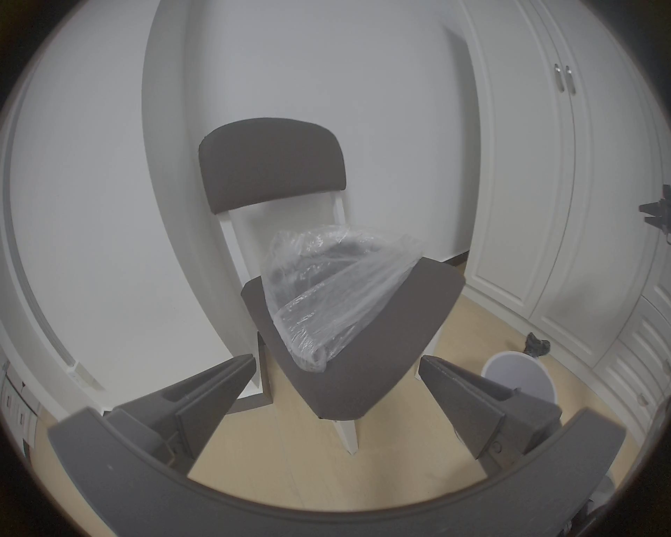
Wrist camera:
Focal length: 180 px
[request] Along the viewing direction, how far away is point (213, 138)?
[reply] 10.9 in.
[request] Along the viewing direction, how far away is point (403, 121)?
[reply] 23.4 in.
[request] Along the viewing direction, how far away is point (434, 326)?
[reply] 9.5 in.
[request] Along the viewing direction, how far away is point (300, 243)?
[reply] 17.1 in.
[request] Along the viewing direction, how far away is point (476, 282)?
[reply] 30.8 in.
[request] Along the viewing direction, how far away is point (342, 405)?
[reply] 6.2 in.
